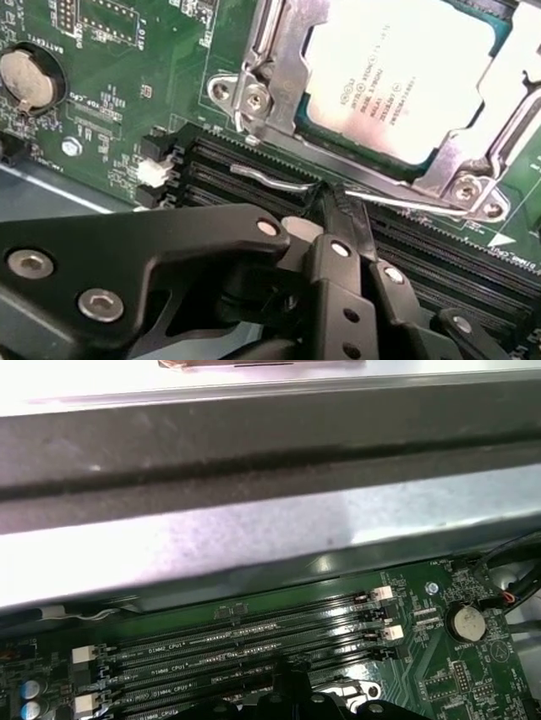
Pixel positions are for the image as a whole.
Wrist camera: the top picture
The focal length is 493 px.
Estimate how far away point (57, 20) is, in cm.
15.7
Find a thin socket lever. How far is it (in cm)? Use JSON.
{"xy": [394, 200], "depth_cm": 16.2}
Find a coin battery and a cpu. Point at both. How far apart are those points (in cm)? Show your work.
Coin battery: at (25, 75), depth ≈ 16.6 cm
Cpu: at (402, 71), depth ≈ 13.1 cm
Offset in the image plane ≈ 12.2 cm
Depth offset = 16.6 - 13.1 = 3.5 cm
Total distance = √(offset in the image plane² + depth offset²) = √(12.2² + 3.5²) = 12.7 cm
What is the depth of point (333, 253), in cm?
12.0
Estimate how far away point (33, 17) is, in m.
0.159
